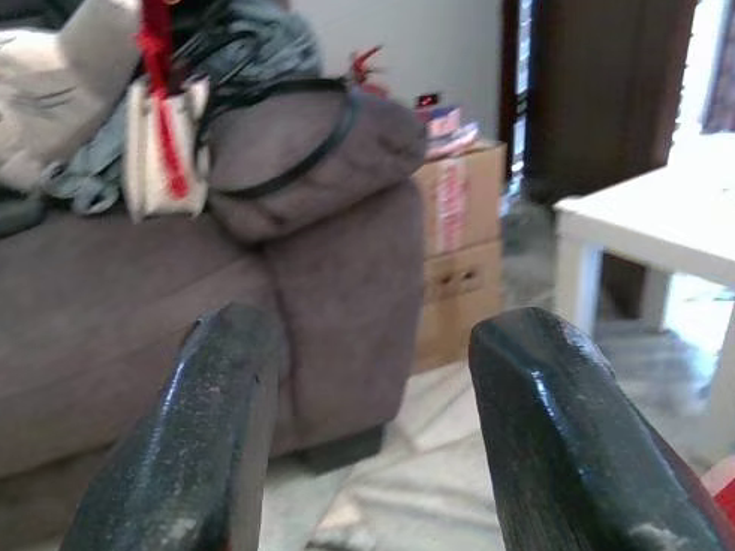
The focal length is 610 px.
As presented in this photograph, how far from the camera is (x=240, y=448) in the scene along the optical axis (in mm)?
63

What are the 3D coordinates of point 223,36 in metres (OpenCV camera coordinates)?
(-0.232, -0.384, 0.970)

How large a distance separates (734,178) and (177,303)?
939 millimetres

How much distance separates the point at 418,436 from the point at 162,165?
61.4 cm

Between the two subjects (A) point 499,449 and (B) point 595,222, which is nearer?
(A) point 499,449

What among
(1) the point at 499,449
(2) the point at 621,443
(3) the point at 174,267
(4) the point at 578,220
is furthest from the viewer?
(4) the point at 578,220

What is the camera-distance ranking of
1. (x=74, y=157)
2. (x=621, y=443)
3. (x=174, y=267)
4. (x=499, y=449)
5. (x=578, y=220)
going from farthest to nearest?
(x=578, y=220) > (x=74, y=157) > (x=174, y=267) > (x=499, y=449) > (x=621, y=443)

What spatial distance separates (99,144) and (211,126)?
16.8 centimetres

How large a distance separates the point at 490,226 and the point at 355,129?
0.487 metres

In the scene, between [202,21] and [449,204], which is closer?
[202,21]

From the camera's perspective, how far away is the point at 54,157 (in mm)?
870

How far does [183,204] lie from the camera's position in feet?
2.726

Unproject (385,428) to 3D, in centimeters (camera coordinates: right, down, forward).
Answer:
(3.0, 27.2, 106.7)

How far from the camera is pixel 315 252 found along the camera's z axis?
799 millimetres

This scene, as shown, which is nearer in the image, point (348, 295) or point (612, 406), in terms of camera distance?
point (612, 406)

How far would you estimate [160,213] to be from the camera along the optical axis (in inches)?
33.13

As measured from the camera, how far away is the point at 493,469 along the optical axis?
9.2cm

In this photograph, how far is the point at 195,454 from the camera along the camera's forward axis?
5.9 cm

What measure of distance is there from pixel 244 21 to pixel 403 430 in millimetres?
752

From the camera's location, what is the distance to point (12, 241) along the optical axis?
30.80 inches

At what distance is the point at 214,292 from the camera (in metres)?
0.752

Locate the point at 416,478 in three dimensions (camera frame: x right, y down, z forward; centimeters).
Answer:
(7.8, 32.5, 96.4)

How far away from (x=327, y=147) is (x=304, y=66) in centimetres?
41.3
